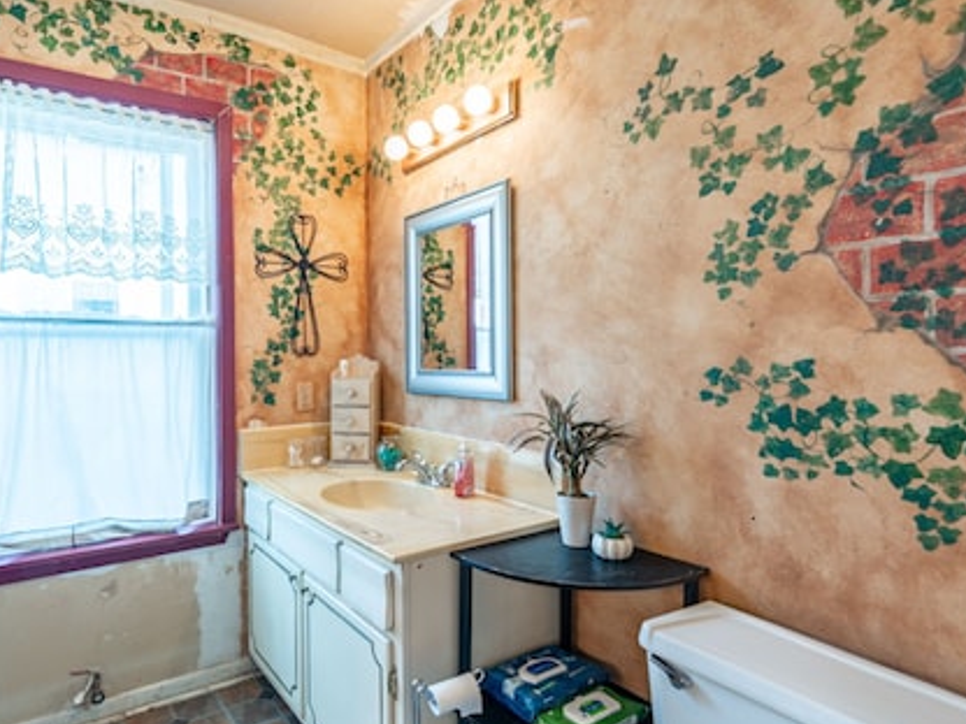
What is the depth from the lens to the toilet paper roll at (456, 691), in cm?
128.5
